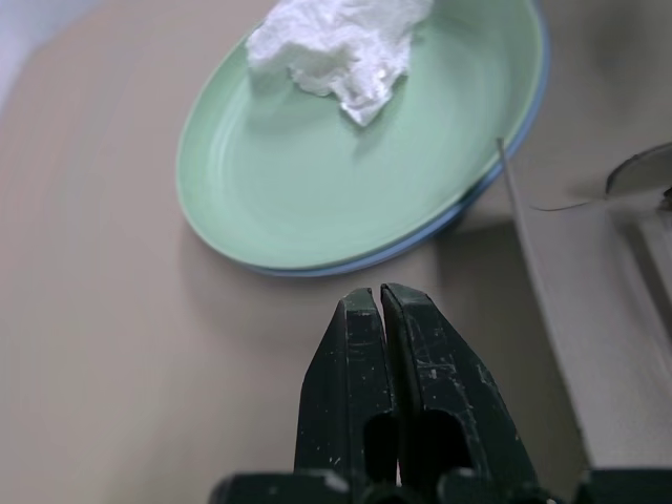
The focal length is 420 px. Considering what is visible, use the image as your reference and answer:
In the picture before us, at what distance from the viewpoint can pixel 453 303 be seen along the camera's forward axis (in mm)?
157

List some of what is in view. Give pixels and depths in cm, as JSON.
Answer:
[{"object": "light blue plate", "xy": [476, 192], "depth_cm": 15.2}, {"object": "mint green plate", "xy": [315, 177], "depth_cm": 21.8}]

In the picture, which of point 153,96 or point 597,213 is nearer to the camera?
point 597,213

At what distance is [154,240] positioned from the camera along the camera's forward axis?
0.257 meters

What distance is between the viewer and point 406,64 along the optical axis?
0.217 meters

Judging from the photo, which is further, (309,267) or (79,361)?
(79,361)

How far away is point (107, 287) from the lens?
0.258 meters

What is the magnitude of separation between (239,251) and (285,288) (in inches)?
1.12

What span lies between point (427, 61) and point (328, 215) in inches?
3.83

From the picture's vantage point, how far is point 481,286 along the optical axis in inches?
6.12

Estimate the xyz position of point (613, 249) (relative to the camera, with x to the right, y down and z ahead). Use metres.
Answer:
(0.095, -0.002, 0.141)

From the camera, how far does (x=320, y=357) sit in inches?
2.86

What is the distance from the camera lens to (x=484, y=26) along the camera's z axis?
0.196m

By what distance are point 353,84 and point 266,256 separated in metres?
0.100

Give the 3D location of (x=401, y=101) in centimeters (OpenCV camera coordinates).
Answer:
(3.3, -7.8, 21.1)

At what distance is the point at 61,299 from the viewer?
274 millimetres

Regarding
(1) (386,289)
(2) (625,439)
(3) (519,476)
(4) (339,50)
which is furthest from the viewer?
(4) (339,50)

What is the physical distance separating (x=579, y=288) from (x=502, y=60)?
0.107m
